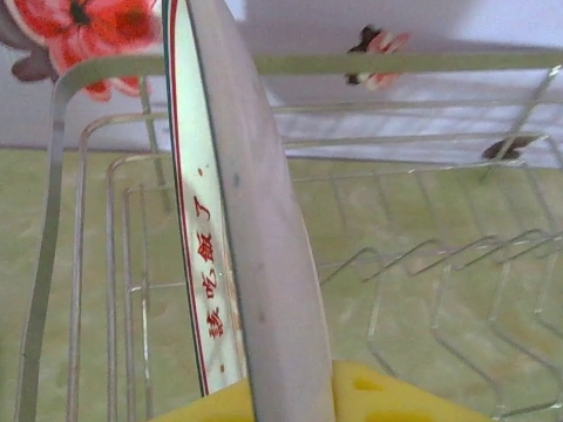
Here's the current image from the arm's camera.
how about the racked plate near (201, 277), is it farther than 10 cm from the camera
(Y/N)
Y
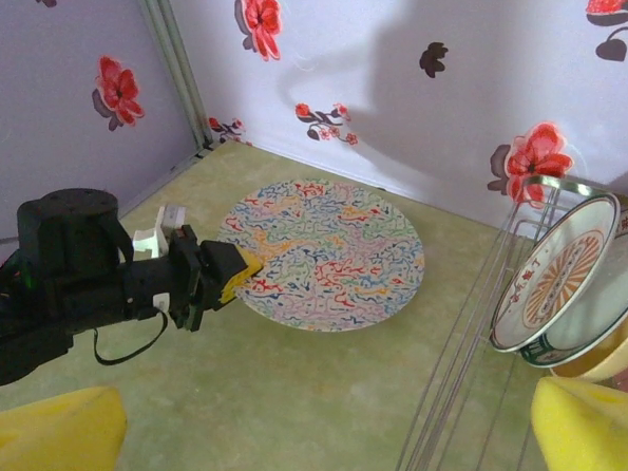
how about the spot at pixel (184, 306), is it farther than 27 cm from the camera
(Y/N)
Y
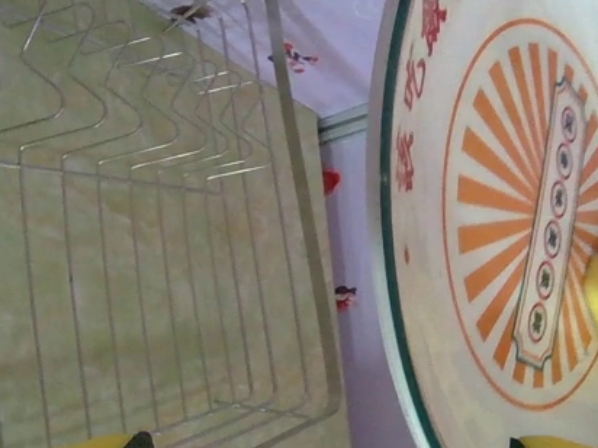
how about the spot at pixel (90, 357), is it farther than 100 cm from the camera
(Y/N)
N
